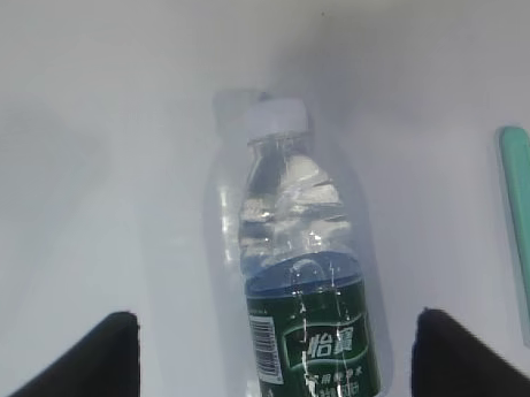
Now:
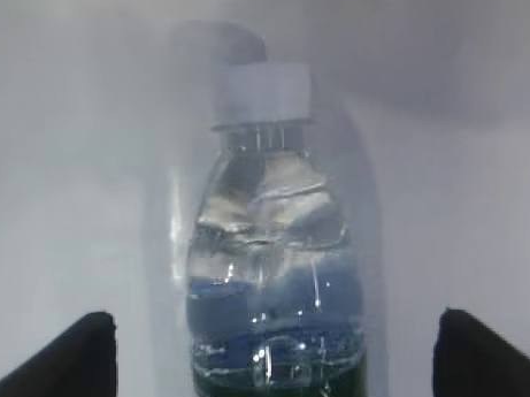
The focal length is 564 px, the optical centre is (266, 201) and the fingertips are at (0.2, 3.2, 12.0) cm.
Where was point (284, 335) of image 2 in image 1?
[307, 261]
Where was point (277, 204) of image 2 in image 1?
[294, 185]
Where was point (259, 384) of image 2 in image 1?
[293, 294]
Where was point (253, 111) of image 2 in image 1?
[272, 127]
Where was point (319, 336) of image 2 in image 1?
[329, 261]
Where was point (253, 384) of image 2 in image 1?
[290, 294]
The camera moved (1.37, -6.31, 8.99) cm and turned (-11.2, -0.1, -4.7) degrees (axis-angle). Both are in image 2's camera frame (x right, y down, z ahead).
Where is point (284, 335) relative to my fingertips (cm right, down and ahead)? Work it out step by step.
In image 1: (307, 261)
Lens distortion: small
Corrected for the turn = (307, 261) rotated by (11.2, 0.1, 4.7) degrees = (307, 154)
Disparity in y = 154 - 335 = -181 px
Pixels from centre = 154 - 201 = -47 px
Depth = (focal length × move down - pixels from centre × move ahead) / disparity = (564 × (-6.31) - (-47) × 8.99) / (-181) = (-3558.84 - (-422.53)) / (-181) = -3136.31 / (-181) = 17.3 cm
Right of the camera = (x - centre x) × depth / focal length = (284 - 266) × 17.3 / 564 = 0.6 cm
Down from the camera = (y - centre y) × depth / focal length = (335 - 201) × 17.3 / 564 = 4.1 cm
From the fingertips = (right, down, depth) - fingertips = (0.6, 4.1, 17.3) - (0.2, 3.2, 12.0) = (0.4, 0.9, 5.3) cm
Between the fingers? no
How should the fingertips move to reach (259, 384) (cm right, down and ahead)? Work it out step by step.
In image 1: (293, 294)
Lens distortion: small
Corrected for the turn = (293, 294) rotated by (11.2, 0.1, 4.7) degrees = (291, 185)
Disparity in y = 185 - 384 = -199 px
Pixels from centre = 185 - 201 = -16 px
Depth = (focal length × move down - pixels from centre × move ahead) / disparity = (564 × (-6.31) - (-16) × 8.99) / (-199) = (-3558.84 - (-143.84)) / (-199) = -3415 / (-199) = 17.2 cm
Right of the camera = (x - centre x) × depth / focal length = (259 - 266) × 17.2 / 564 = -0.2 cm
Down from the camera = (y - centre y) × depth / focal length = (384 - 201) × 17.2 / 564 = 5.6 cm
From the fingertips = (right, down, depth) - fingertips = (-0.2, 5.6, 17.2) - (0.2, 3.2, 12.0) = (-0.4, 2.4, 5.2) cm
Between the fingers? no
